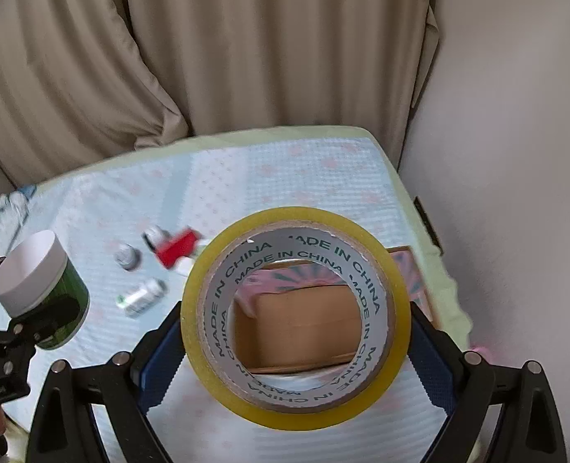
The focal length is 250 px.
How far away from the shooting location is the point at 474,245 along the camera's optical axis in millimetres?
558

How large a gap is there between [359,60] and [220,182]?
0.60 m

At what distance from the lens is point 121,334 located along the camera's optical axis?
43.3 cm

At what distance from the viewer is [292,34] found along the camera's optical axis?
600 mm

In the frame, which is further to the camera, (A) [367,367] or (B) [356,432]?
(B) [356,432]

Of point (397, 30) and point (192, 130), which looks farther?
point (192, 130)

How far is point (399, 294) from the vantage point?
0.09 meters

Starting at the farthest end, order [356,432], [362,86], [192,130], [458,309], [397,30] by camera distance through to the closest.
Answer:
[192,130] > [362,86] > [397,30] > [458,309] > [356,432]

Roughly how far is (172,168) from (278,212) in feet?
2.43

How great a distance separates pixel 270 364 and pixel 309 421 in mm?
362

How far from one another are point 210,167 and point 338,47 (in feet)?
1.85

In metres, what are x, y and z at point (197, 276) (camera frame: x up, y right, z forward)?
(-0.018, -0.035, 0.095)

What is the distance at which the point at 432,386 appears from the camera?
2.57 inches

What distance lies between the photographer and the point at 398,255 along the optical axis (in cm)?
43.1

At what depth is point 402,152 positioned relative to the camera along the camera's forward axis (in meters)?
0.91

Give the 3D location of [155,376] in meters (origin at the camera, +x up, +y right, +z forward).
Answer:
(-0.048, -0.044, 0.066)

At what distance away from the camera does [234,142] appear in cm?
78.6

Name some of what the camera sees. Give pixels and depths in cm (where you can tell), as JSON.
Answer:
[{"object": "open cardboard box", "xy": [306, 324], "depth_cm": 43.9}, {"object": "small round jar", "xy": [128, 258], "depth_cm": 51.1}, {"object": "white wall", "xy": [521, 159]}, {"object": "red box", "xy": [177, 246], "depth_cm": 51.5}, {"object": "pale blue bedspread", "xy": [253, 184], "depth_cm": 66.5}]
